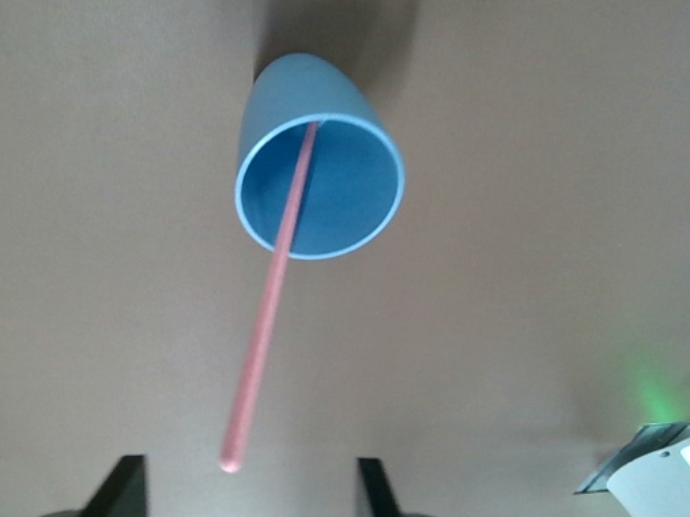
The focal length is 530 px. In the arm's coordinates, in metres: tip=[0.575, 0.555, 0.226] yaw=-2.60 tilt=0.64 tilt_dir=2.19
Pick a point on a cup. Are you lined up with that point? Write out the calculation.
Cup: pixel (320, 187)
Going straight down, the gripper lands at: (252, 382)
Error right in the image ≈ 0.039 m
Error up in the image ≈ 0.000 m
Image right, in the arm's axes = (cos(yaw), sin(yaw)) = (cos(-2.60), sin(-2.60)) = (-0.857, -0.516)
Image up, in the arm's axes = (-sin(yaw), cos(yaw)) = (0.516, -0.857)
Move = error right · image right + error up · image up = 0.039 · (-0.857, -0.516) + 0.000 · (0.516, -0.857) = (-0.033, -0.020) m
Goal = tip + move = (0.575, 0.555) + (-0.033, -0.020) = (0.542, 0.535) m
Distance to move = √((-0.033)² + (-0.020)²) = 0.039 m
Lined up (within 0.02 m)? 0.039 ≥ 0.02, so no
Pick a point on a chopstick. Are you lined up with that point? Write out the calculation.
Chopstick: pixel (263, 329)
Going straight down, the gripper lands at: (252, 382)
Error right in the image ≈ 0.005 m
Error up in the image ≈ 0.001 m
Image right, in the arm's axes = (cos(yaw), sin(yaw)) = (cos(-2.60), sin(-2.60)) = (-0.857, -0.516)
Image up, in the arm's axes = (-sin(yaw), cos(yaw)) = (0.516, -0.857)
Move = error right · image right + error up · image up = 0.005 · (-0.857, -0.516) + 0.001 · (0.516, -0.857) = (-0.004, -0.003) m
Goal = tip + move = (0.575, 0.555) + (-0.004, -0.003) = (0.571, 0.552) m
Distance to move = √((-0.004)² + (-0.003)²) = 0.005 m
Lined up (within 0.02 m)? 0.005 < 0.02, so yes
